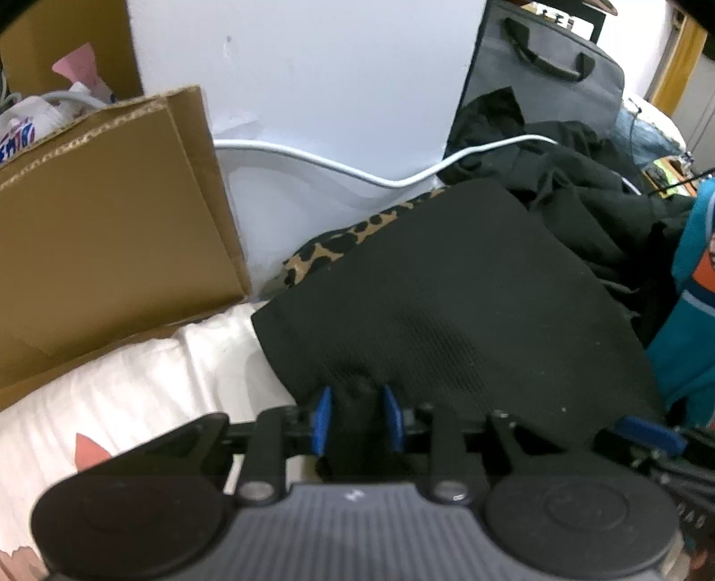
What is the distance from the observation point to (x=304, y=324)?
0.17 meters

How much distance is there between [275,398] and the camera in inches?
8.78

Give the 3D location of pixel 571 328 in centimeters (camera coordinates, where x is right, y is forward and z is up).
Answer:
(15.2, 19.4, -0.9)

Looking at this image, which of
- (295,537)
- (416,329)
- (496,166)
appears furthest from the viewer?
(496,166)

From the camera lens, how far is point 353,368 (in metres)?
0.15

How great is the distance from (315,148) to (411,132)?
85 mm

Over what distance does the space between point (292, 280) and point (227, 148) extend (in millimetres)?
111

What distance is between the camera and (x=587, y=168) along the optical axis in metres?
0.33

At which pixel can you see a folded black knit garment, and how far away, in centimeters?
(447, 291), 17.9 centimeters

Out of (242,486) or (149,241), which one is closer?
(242,486)

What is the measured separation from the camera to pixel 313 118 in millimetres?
194

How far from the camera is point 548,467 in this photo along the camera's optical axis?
61 millimetres

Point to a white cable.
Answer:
[358, 172]

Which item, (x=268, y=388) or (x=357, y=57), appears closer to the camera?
(x=357, y=57)

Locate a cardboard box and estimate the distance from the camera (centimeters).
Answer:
(103, 224), 14.4 centimeters

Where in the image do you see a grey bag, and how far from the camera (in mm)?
(536,67), 341 mm

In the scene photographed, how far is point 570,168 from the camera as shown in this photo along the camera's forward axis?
1.098ft

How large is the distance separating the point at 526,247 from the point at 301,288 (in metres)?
0.16

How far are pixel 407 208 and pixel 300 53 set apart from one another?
0.505 ft

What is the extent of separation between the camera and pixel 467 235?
20.6cm

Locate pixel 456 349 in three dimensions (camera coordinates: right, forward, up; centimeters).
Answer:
(5.1, 16.1, -1.7)
